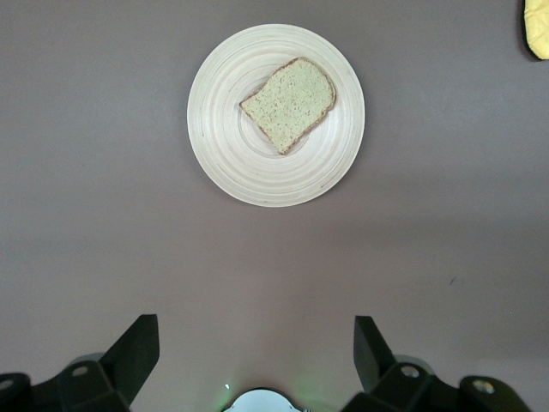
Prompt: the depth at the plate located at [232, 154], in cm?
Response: 60.2

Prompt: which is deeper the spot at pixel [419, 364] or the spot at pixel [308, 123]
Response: spot at pixel [419, 364]

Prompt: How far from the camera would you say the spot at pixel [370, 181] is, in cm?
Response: 62.2

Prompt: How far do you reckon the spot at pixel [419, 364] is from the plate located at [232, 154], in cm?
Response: 57.3

